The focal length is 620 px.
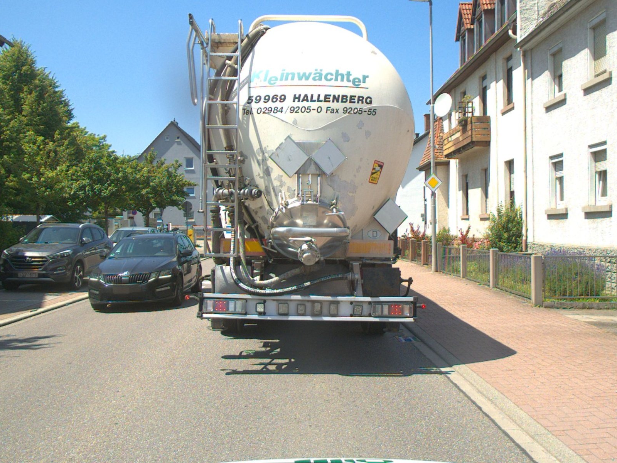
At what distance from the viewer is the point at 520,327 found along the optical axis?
9287mm

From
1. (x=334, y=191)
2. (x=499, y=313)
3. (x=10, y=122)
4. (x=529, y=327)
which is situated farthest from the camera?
(x=10, y=122)

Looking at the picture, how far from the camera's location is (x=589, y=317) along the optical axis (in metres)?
10.2

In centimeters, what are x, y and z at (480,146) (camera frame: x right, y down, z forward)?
(647, -306, 2335)

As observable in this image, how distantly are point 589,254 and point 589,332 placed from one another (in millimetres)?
4670

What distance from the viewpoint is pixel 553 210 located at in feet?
58.0

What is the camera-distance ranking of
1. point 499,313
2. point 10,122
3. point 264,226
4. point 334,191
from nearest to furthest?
point 334,191 < point 264,226 < point 499,313 < point 10,122

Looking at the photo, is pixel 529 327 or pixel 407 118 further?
pixel 529 327

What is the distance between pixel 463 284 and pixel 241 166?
992 cm

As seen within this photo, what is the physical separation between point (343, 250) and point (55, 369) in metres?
3.46

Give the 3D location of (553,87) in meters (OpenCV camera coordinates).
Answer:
(7.07, -3.95, 17.92)

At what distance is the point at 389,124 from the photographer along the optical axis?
678cm

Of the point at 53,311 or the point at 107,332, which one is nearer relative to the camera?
the point at 107,332

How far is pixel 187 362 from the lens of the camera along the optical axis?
23.4 feet

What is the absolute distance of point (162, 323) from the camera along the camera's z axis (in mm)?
10335

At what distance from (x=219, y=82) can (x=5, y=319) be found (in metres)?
6.82

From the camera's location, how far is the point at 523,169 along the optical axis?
64.7 ft

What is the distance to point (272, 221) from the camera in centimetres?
685

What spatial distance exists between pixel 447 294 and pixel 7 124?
112 ft

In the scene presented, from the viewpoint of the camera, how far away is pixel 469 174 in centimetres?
2639

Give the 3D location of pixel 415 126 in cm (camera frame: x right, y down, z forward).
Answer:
(121, -113, 702)

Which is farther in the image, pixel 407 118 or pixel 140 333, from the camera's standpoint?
pixel 140 333

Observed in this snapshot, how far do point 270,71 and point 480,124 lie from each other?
710 inches
